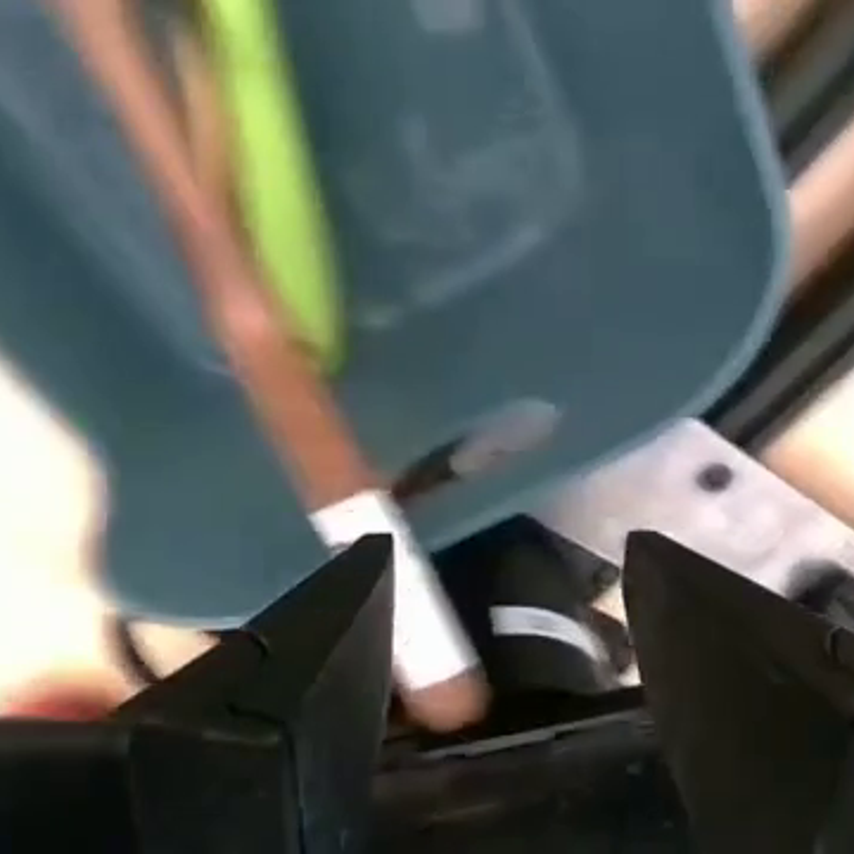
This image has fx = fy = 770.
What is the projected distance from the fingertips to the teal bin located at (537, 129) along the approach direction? 103 millimetres
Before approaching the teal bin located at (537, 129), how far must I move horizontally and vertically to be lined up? Right: 14 millimetres; up: 59 millimetres
